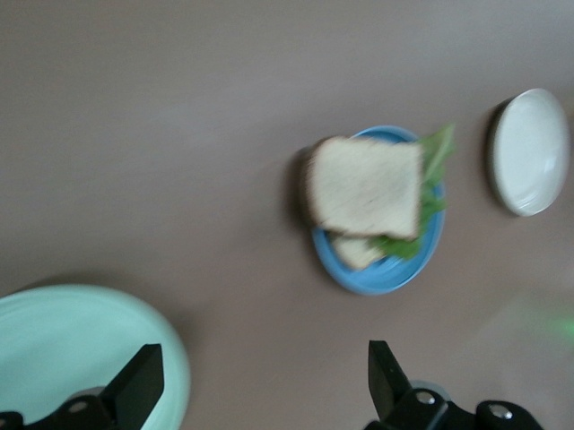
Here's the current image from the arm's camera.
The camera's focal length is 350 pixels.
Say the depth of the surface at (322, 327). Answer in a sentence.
Looking through the camera, the surface at (322, 327) is about 42 cm away.
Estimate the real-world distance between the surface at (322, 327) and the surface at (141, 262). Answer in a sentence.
A string stretched from the surface at (322, 327) to the surface at (141, 262) would measure 22 cm.
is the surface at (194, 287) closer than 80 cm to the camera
Yes.
